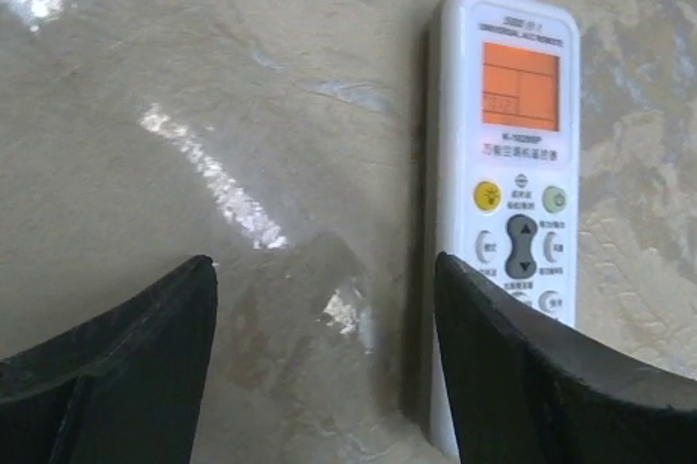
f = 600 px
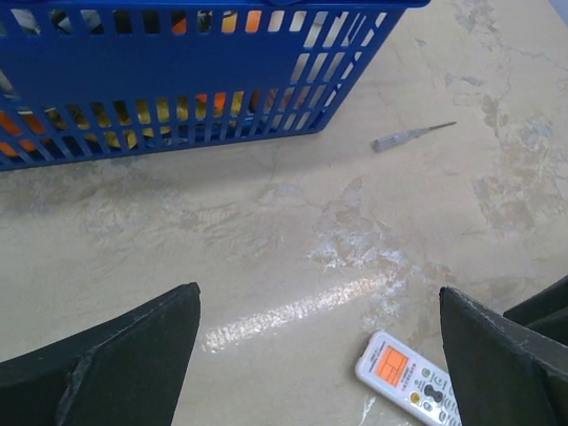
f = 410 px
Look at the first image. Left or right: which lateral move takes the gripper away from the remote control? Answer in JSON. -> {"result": "left"}
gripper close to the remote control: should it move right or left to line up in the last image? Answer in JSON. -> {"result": "right"}
